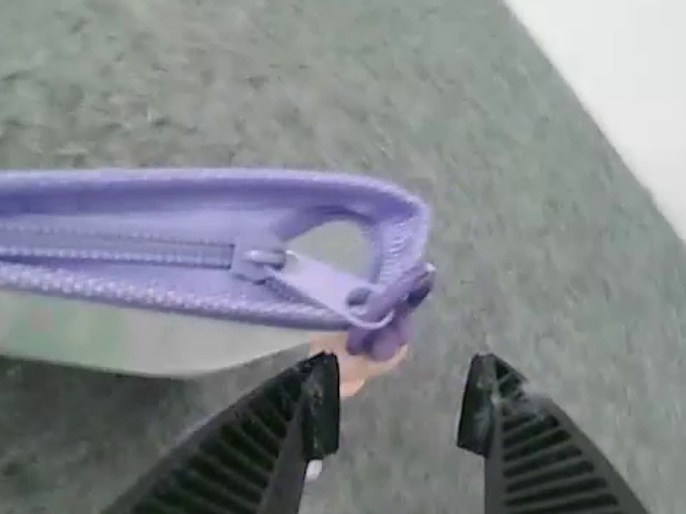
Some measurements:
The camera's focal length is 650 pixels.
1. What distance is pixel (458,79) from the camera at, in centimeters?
44.5 centimeters.
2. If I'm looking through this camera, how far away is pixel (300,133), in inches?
15.0 inches.
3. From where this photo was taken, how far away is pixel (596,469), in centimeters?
9.4 centimeters.
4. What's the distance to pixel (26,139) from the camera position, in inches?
12.6 inches.
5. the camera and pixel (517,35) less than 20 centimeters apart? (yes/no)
No.
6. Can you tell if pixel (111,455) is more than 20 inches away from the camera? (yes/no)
No.
